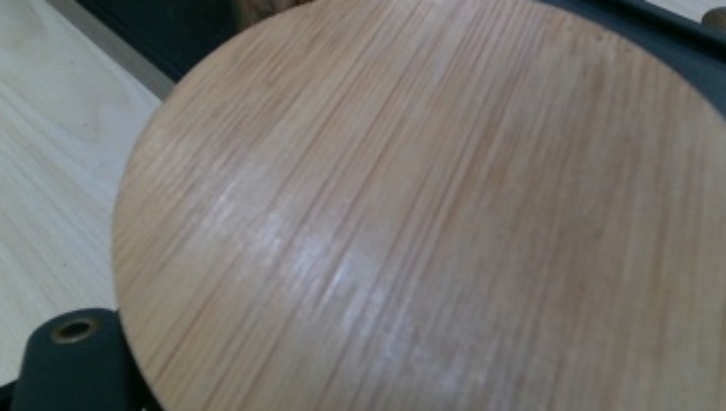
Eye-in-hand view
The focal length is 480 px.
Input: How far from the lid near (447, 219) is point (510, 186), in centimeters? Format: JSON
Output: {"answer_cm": 1.0}
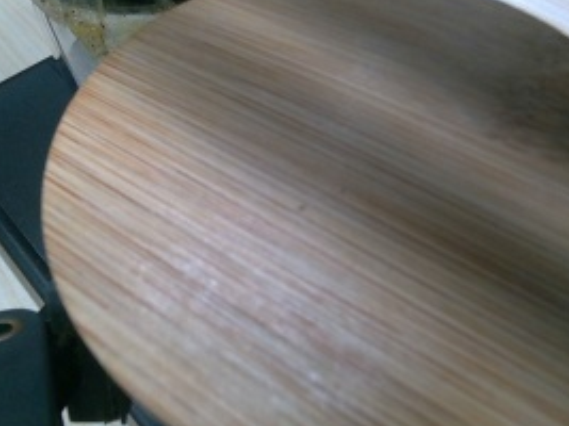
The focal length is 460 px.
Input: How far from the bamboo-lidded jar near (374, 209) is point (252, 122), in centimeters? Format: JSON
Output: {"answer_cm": 2.4}
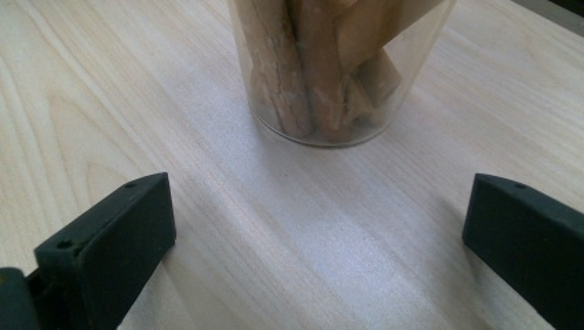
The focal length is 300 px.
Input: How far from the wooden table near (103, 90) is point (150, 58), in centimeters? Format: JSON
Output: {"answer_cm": 2.4}
